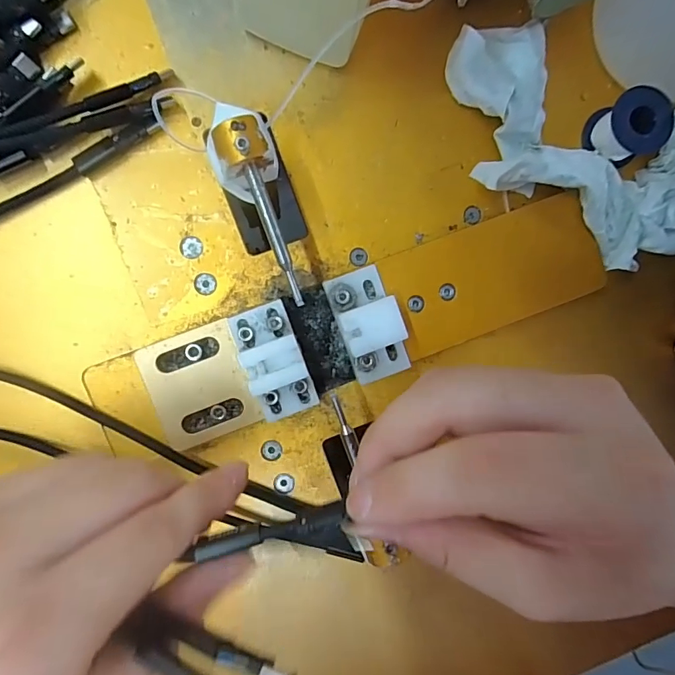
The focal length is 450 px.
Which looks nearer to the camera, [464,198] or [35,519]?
[35,519]

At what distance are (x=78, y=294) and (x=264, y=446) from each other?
11.0 cm

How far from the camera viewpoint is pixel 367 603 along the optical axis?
0.749 feet

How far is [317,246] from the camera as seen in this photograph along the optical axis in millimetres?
213

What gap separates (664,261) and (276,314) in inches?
7.71

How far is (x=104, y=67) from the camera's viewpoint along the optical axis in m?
0.20

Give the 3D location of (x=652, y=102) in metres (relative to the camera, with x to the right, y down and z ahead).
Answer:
(0.142, -0.106, 0.202)

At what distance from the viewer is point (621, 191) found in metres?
0.21

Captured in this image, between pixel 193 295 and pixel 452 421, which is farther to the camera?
pixel 193 295

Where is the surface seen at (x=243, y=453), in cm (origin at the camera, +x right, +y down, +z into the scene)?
(-4.5, 5.6, 21.5)

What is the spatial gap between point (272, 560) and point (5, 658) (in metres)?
0.14

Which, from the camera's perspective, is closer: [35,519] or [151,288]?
[35,519]

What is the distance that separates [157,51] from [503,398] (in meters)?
0.21

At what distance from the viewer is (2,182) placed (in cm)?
19.6

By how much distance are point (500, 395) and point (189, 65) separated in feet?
0.64

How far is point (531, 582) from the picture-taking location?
0.395 feet

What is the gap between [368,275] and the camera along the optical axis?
20.4 centimetres

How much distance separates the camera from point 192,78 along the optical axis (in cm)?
20.2

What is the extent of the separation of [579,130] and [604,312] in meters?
0.09

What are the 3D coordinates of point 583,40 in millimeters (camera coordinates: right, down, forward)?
(118, -143, 215)

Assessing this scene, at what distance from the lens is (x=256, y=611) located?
220 millimetres
